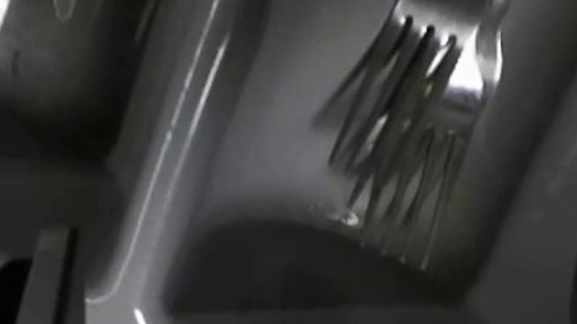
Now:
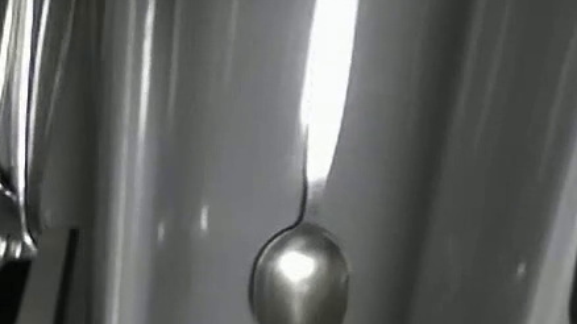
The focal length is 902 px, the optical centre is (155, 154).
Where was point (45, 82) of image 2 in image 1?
out of view
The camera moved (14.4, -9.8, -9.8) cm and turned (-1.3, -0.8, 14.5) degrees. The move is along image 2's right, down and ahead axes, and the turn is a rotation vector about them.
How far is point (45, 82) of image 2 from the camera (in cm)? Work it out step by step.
In image 1: out of view, so can't triangulate
Depth ≈ 35.1 cm
